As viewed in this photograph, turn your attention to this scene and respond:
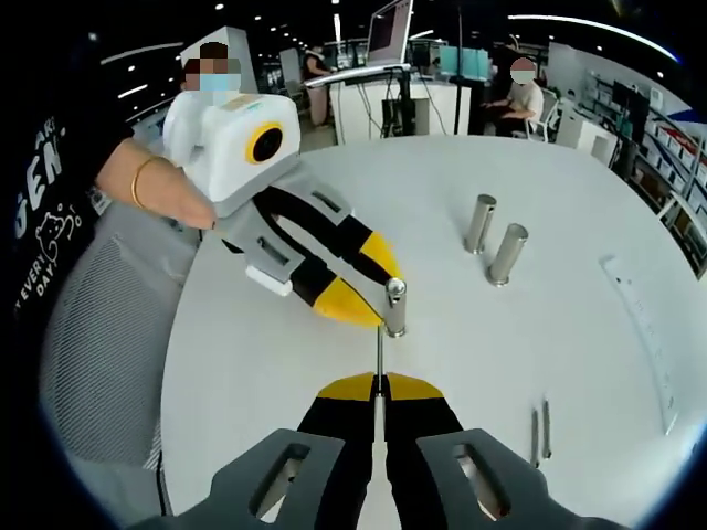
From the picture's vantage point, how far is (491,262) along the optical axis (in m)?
0.228

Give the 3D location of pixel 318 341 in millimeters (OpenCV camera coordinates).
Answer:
(-42, 61, 190)

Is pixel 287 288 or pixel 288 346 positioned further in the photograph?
pixel 288 346

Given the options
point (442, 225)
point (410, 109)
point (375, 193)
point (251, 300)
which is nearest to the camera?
point (251, 300)

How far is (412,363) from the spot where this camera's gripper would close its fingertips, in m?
0.056

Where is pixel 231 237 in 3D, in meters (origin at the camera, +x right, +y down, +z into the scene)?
(-0.087, -0.020, 0.131)

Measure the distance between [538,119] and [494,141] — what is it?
6.816 ft

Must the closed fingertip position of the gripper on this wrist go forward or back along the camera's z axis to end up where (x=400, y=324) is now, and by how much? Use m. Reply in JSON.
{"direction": "forward", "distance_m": 0.049}

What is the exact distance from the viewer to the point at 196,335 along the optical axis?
0.650 ft

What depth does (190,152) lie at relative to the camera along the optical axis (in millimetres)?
93

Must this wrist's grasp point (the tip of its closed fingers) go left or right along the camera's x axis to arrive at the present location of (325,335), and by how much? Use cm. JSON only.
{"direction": "left", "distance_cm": 4.1}

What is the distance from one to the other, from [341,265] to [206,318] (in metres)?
0.167

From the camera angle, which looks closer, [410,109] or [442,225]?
[442,225]

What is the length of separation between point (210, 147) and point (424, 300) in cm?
20.0

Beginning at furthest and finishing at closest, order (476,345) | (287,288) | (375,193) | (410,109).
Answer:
(410,109)
(375,193)
(476,345)
(287,288)

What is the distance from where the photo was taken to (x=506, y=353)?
0.539ft

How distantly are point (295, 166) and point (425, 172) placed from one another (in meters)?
0.261

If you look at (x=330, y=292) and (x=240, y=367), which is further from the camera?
(x=240, y=367)

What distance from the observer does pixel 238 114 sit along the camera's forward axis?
8.5 centimetres

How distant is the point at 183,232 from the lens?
10.97 inches

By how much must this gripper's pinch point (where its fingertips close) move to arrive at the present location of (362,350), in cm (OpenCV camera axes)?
(-0.9, 0.4, 5.7)

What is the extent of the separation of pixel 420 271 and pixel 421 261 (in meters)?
0.013

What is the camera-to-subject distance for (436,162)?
0.383 meters

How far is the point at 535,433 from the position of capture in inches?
4.49

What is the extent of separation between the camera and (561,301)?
184 mm

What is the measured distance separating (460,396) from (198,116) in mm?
249

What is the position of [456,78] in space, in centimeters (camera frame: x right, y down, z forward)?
(65.1, -141.0, 120.7)
